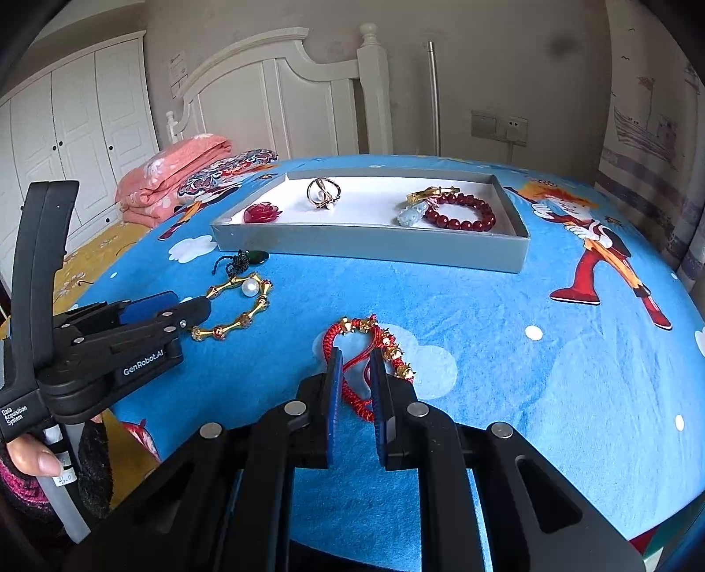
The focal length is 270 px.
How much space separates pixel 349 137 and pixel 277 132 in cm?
35.1

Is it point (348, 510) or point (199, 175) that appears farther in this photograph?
point (199, 175)

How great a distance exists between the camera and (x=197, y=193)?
703mm

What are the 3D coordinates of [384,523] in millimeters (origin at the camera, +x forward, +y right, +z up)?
(80, 12, -94)

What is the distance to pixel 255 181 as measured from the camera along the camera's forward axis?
0.472 m

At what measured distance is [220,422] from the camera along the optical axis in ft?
0.401

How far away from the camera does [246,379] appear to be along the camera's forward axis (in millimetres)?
144

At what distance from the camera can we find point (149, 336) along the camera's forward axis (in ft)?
0.351

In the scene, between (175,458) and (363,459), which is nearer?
(175,458)

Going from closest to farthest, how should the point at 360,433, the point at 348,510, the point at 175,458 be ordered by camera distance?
1. the point at 175,458
2. the point at 348,510
3. the point at 360,433

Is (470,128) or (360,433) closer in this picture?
(360,433)

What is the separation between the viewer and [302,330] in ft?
0.561

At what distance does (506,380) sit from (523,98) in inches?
32.63

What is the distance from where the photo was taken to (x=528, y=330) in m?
0.148

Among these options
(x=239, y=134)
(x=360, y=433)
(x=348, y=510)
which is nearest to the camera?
(x=348, y=510)

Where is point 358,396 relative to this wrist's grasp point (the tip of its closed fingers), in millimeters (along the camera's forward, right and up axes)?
(2, 1, -17)

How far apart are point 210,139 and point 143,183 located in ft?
1.268

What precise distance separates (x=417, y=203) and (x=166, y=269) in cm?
28.7

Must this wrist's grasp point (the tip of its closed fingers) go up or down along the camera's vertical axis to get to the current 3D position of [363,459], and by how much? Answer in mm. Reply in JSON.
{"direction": "down", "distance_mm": 39}

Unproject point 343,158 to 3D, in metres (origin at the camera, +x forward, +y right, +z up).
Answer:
(0.509, -0.023, 0.272)

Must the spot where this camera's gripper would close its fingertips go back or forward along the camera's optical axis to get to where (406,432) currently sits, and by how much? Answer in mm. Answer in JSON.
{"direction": "back", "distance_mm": 60}

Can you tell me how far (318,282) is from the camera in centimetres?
20.7

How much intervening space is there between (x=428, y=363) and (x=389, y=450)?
0.084 metres

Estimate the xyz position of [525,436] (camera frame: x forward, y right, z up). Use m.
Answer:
(0.098, 0.082, -0.070)

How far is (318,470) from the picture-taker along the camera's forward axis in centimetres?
10.2

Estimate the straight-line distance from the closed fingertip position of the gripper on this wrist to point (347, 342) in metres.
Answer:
0.032

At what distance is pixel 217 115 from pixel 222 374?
1450 millimetres
